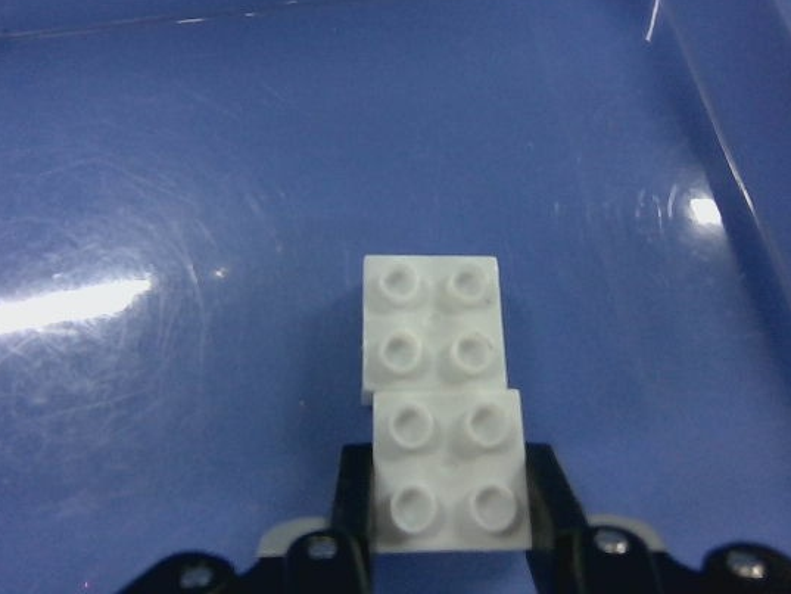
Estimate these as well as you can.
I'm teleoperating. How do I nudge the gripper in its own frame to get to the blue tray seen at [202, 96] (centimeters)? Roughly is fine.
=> Left 7 centimeters / up 9 centimeters / forward 5 centimeters
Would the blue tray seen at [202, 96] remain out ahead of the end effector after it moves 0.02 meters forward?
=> Yes
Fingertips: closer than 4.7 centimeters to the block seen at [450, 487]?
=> Yes
